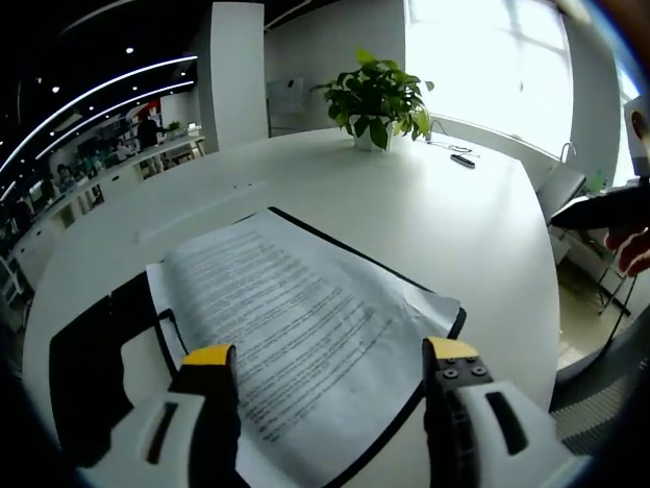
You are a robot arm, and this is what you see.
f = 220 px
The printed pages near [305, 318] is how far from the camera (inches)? Close to 6.8 inches.
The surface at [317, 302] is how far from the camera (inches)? Close to 7.4 inches.
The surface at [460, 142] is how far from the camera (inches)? Close to 46.3 inches.
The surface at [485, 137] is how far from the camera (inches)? Close to 57.6 inches.
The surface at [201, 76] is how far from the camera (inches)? Close to 73.2 inches.
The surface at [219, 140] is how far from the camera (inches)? Close to 88.4 inches.
